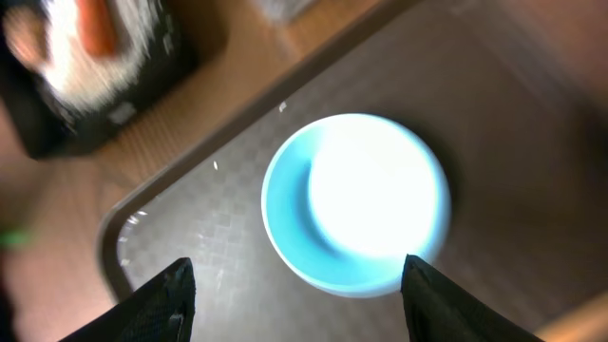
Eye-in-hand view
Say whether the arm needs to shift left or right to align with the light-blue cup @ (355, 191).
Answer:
right
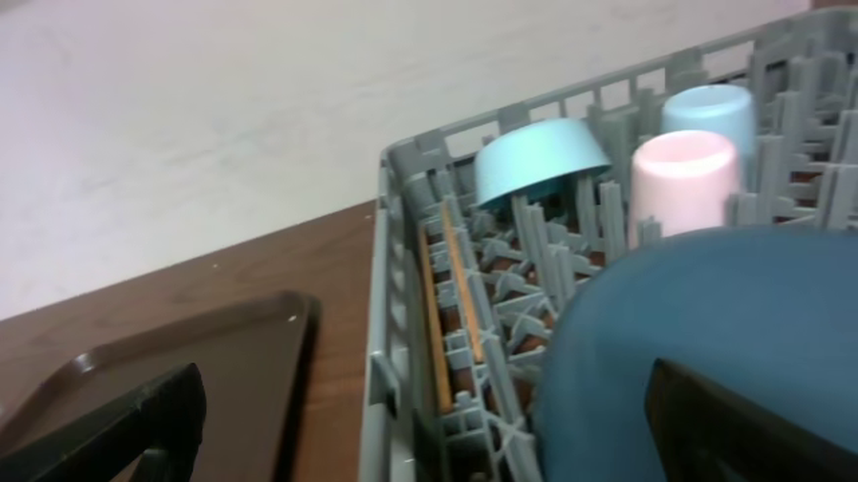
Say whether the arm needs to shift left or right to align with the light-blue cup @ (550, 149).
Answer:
right
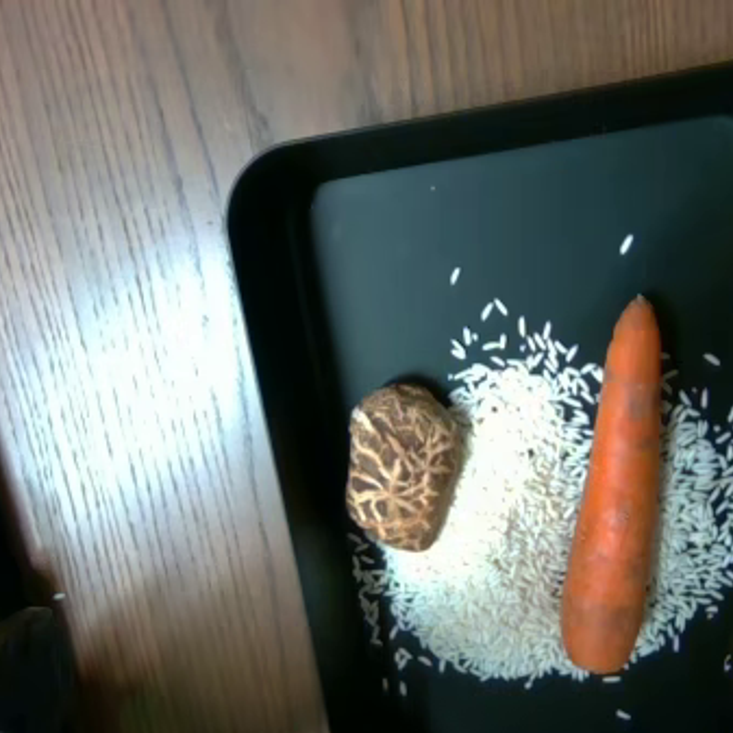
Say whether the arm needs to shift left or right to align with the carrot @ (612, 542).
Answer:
right
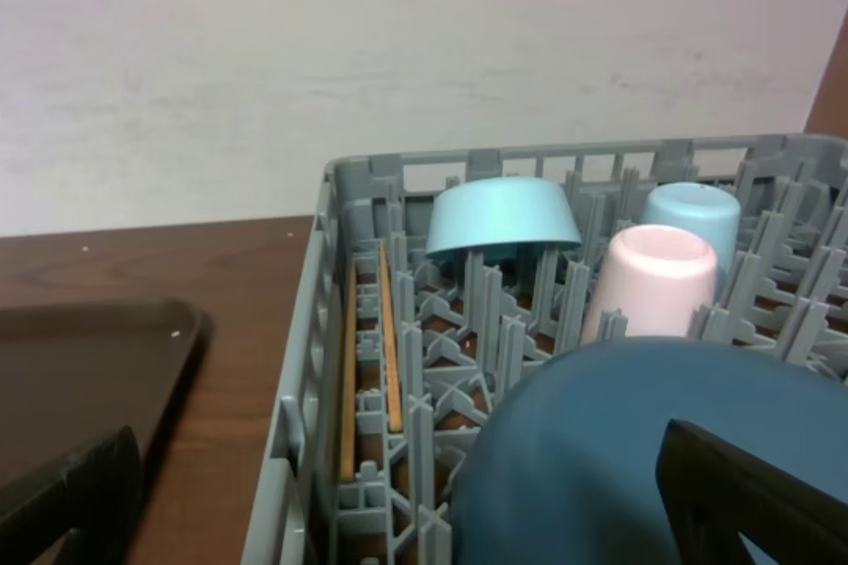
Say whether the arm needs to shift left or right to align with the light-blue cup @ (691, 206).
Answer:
right
